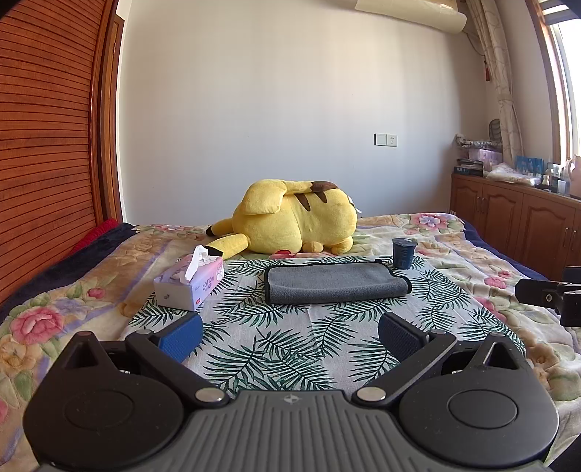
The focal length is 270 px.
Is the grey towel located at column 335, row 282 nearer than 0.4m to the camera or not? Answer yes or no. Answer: no
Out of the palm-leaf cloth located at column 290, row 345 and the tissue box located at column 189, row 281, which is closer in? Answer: palm-leaf cloth
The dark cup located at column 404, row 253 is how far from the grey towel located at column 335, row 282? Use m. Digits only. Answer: 0.2
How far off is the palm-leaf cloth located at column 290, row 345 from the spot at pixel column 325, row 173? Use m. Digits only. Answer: 1.5
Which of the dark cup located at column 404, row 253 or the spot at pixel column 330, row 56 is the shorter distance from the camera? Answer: dark cup located at column 404, row 253
